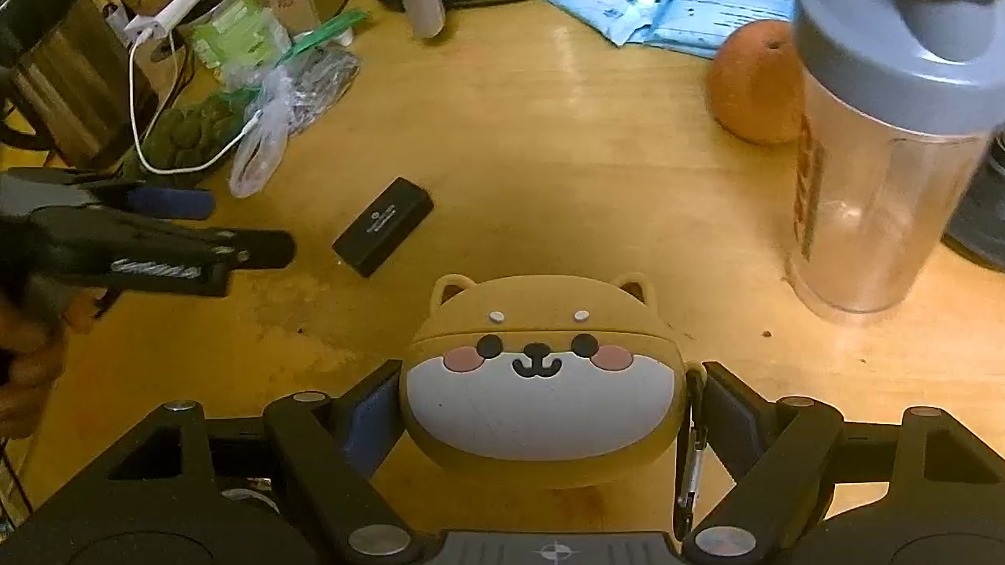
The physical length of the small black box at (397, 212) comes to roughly 69 mm.
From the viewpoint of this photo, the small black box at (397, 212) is 375 mm away.
